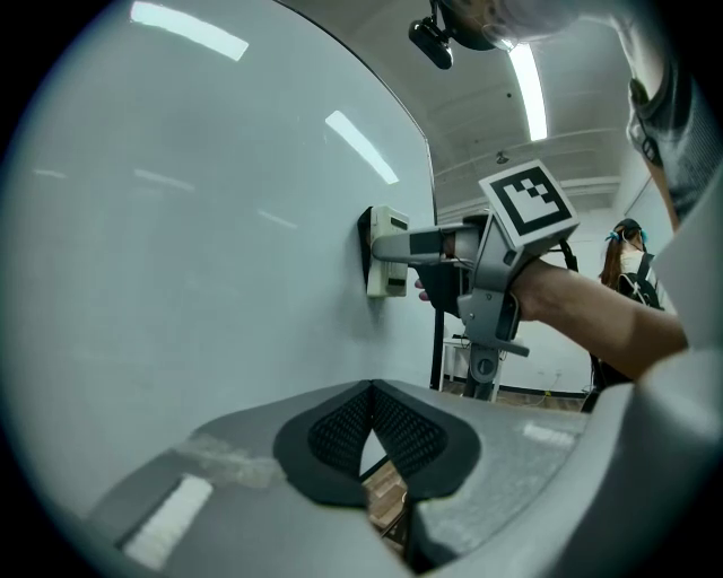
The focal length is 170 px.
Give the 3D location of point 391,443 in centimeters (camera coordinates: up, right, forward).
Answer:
(-8.7, 1.6, 7.7)

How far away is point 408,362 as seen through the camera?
292 millimetres

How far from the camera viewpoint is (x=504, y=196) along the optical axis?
0.10 m

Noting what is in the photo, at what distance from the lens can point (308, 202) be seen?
0.17m

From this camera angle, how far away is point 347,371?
0.19 metres

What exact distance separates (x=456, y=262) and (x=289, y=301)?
154mm

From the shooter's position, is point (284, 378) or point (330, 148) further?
point (330, 148)

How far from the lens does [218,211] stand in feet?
0.34

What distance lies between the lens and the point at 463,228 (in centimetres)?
13.0

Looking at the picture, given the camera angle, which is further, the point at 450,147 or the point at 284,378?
the point at 450,147

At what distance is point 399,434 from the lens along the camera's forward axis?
0.237ft

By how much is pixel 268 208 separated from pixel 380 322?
0.633ft

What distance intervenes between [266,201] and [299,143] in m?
0.10

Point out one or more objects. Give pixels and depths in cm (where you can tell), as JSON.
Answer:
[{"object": "eraser", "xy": [377, 282], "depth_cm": 19.3}, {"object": "person", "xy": [625, 251]}]

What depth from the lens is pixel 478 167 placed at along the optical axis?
1787mm

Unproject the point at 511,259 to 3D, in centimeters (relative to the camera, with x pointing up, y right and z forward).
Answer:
(2.4, 11.3, 10.5)

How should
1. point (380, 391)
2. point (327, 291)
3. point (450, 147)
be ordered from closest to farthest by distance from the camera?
point (380, 391) < point (327, 291) < point (450, 147)

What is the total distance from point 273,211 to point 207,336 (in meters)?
0.12
